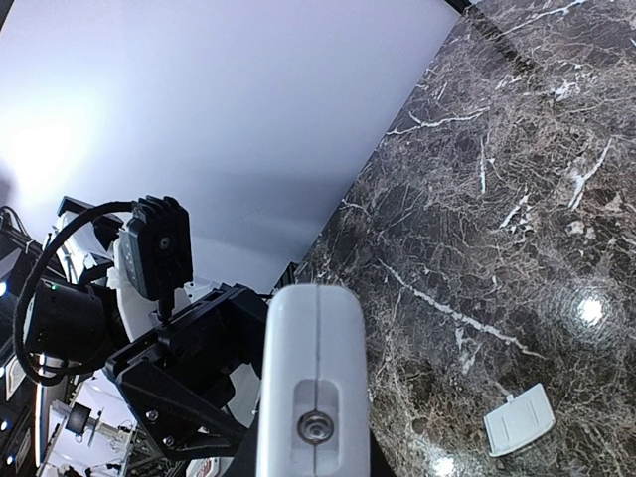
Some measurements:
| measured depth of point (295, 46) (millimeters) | 601 |
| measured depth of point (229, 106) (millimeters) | 632 |
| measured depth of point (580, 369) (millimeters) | 152 |
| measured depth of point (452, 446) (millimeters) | 63 |
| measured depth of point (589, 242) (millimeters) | 183 |
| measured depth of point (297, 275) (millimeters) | 700 |
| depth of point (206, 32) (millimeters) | 570 |
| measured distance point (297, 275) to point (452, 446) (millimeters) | 640 |
